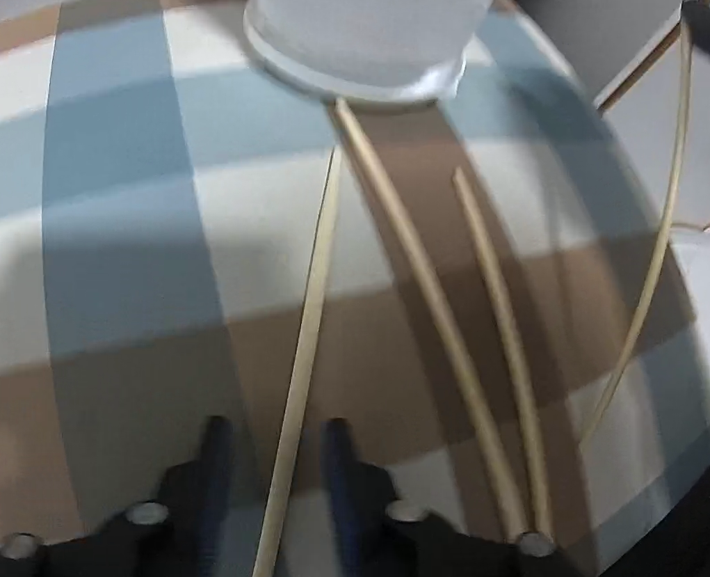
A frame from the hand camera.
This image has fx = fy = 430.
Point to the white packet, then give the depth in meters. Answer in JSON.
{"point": null, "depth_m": null}
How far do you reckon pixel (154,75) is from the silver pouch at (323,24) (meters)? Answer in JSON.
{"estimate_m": null}
